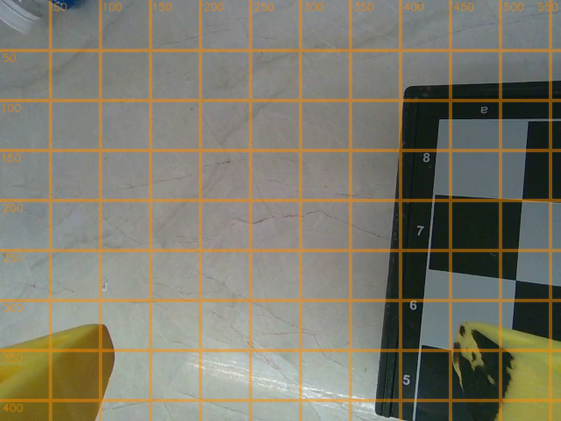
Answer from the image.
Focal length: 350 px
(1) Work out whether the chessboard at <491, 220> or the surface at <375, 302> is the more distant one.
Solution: The surface at <375, 302>
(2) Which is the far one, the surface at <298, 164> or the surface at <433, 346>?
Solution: The surface at <298, 164>
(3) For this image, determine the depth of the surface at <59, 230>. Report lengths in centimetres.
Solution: 32.7 centimeters
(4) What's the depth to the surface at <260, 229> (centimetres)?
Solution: 25.8 centimeters
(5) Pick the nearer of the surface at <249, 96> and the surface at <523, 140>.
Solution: The surface at <523, 140>
